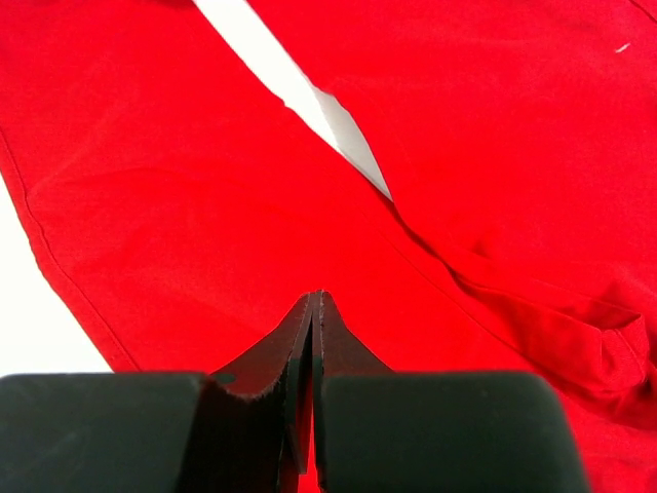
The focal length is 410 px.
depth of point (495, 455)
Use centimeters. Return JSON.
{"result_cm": 3.0}
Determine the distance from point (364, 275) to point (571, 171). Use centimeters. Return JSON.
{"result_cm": 15.6}
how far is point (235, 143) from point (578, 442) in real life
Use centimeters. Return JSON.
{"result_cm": 27.7}
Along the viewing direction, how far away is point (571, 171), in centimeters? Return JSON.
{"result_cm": 27.0}
